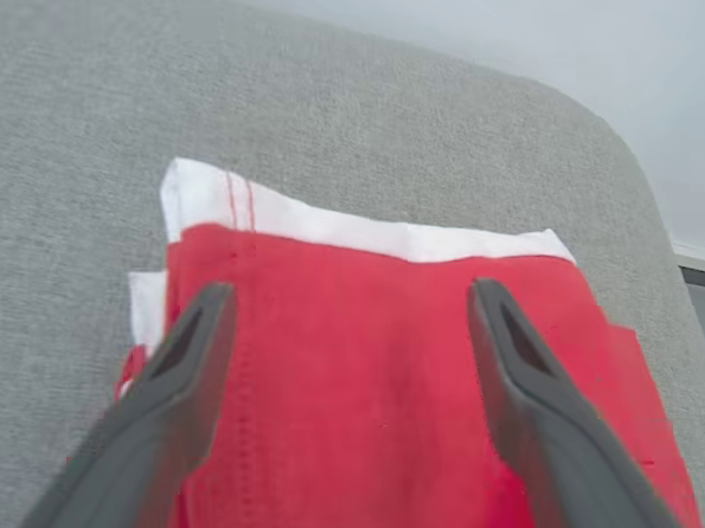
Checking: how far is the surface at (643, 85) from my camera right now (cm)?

Estimated at 50.7 cm.

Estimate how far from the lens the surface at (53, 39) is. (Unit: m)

The camera is 0.265 m from the surface at (53, 39).

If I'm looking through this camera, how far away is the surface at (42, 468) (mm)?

173 mm or so.

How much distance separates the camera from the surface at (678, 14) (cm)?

Somewhere near 45.1 cm.

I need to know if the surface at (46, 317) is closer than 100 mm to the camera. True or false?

false

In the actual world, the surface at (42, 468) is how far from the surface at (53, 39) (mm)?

Roughly 190 mm in a straight line.

